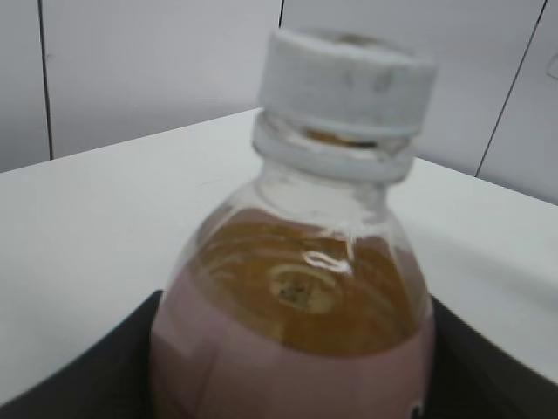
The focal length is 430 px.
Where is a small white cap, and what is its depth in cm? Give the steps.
Position in the image: (364, 73)
Opposite edges: (265, 66), (427, 102)
Apparent size = √((427 − 265)² + (102 − 66)²) = 166 px
Actual size ≈ 28.9 cm
Depth = focal length × actual size / apparent size = 430 × 28.9 / 166 = 74.9 cm
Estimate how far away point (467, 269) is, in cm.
42.9
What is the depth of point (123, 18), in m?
0.57
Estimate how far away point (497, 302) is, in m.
0.39
